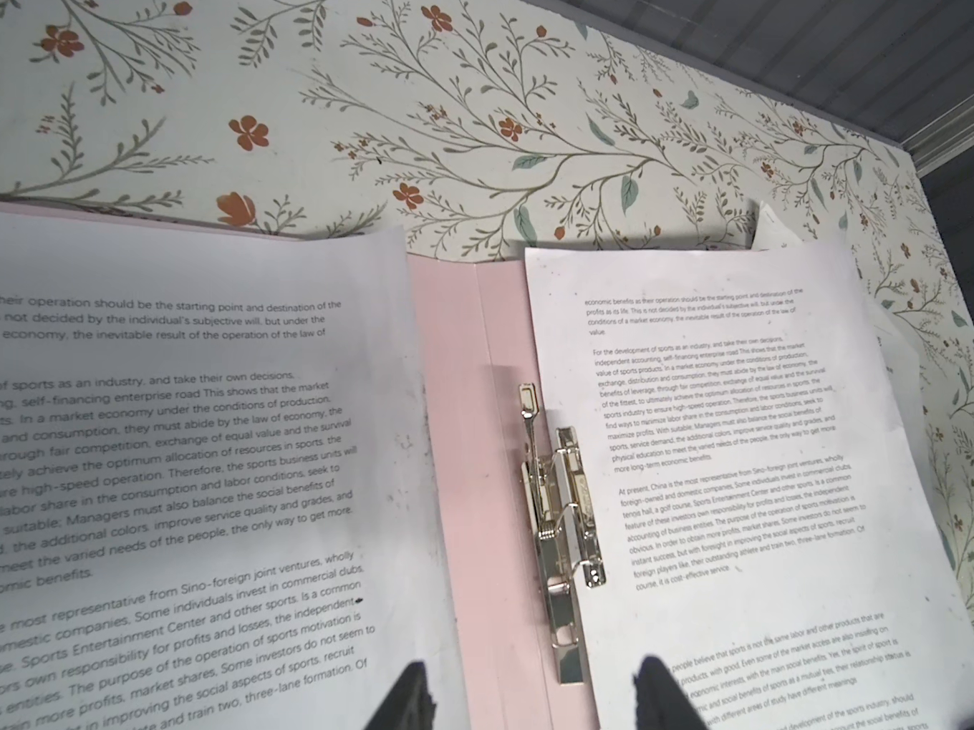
Along the camera's viewing axis, the metal clip near (x=553, y=474) is 23.9 cm out.
The off-center distance of the metal clip near (x=553, y=474) from the gripper centerline is 1.3 cm right.
